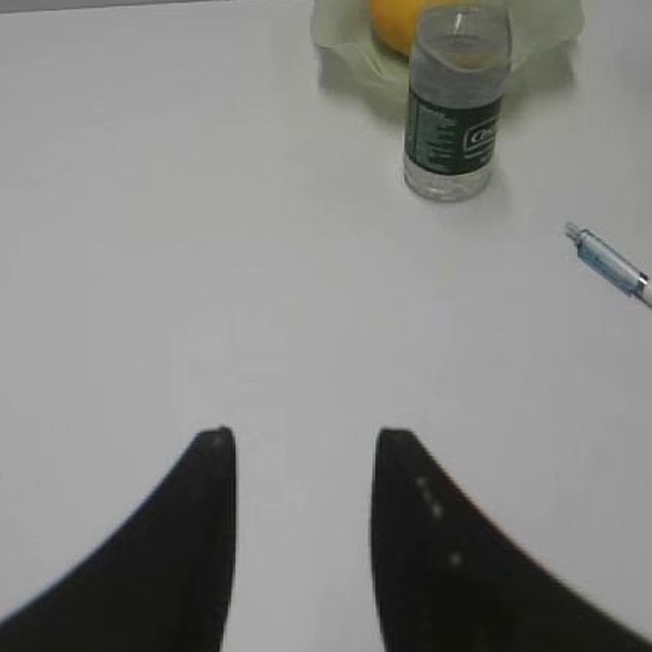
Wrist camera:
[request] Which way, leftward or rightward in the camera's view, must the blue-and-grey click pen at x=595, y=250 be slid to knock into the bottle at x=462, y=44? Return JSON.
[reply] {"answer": "leftward"}
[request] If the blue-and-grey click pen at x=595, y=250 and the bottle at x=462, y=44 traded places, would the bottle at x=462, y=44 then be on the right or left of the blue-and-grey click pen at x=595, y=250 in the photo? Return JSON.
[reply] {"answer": "right"}
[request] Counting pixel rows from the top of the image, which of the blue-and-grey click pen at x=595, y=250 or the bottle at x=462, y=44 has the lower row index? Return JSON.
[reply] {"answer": "the bottle"}
